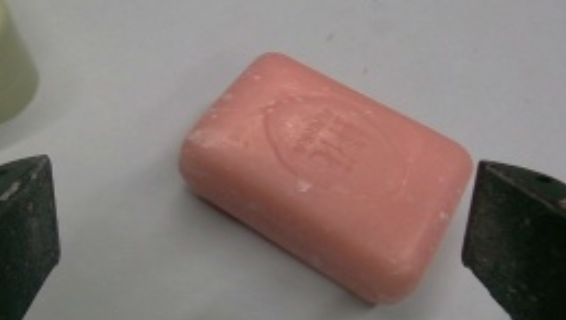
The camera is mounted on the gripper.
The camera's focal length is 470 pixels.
I wonder if the pink soap bar at pixel column 325, row 173 is further away from the camera than pixel column 466, row 5. Return a boolean.
false

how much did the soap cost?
Can't tell from the photo.

How far is pixel column 101, row 101 from where the picture was taken? Roughly is fine. Answer in a sentence.
It's roughly 17 cm from the lens.

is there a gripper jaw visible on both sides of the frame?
Yes, left and right.

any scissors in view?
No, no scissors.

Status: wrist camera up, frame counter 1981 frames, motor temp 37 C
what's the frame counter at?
The frame counter is at 1981 frames.

